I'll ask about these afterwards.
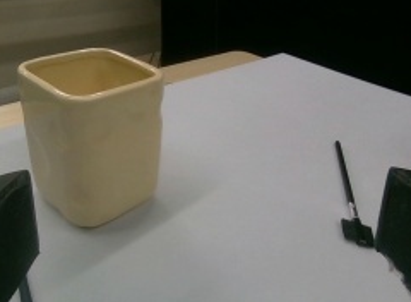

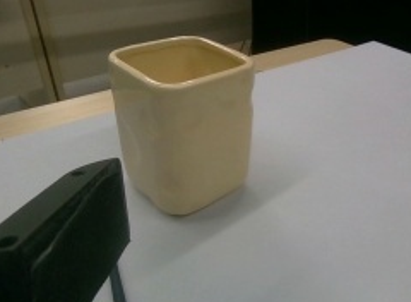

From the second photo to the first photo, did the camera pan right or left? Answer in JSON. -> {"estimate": "right"}
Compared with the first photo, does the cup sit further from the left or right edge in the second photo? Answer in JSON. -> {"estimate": "left"}
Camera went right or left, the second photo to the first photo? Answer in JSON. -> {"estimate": "right"}
